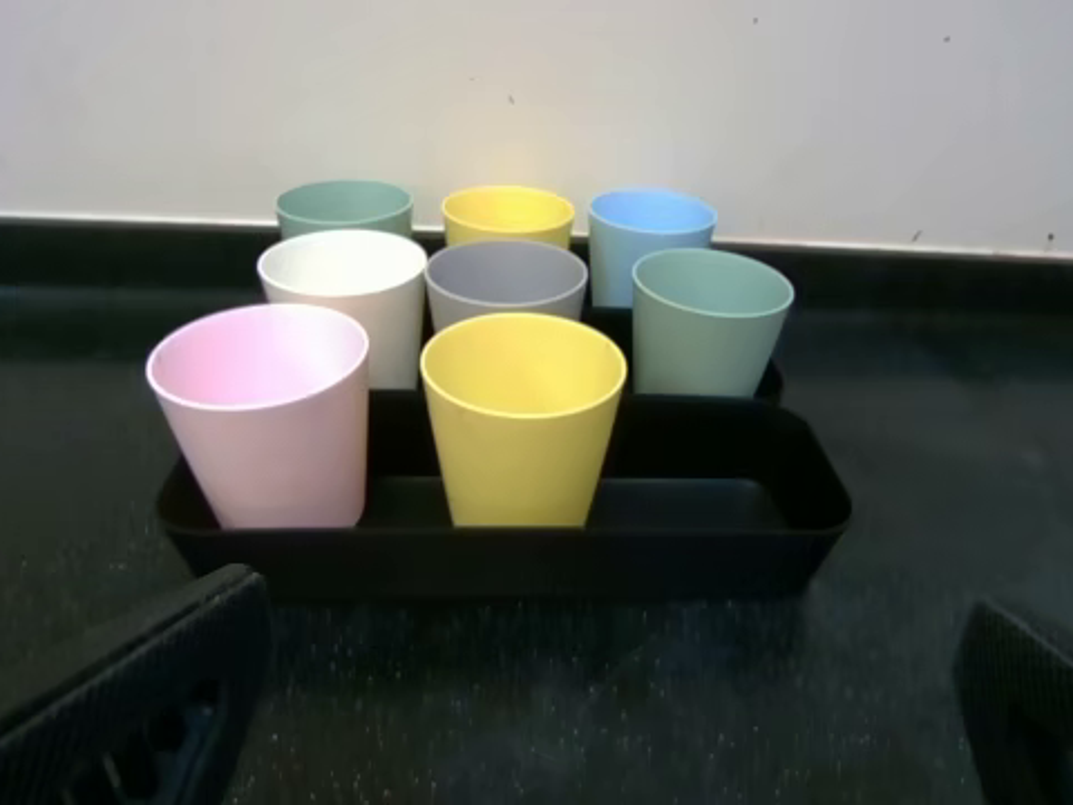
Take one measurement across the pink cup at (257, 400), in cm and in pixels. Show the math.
Actual span ≈ 8.4 cm
Edge pixels: (257, 305), (257, 526)
Span in the image = 526 − 305 = 221 px
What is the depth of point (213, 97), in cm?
43.2
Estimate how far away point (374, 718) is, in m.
0.237
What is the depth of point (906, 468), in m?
0.373
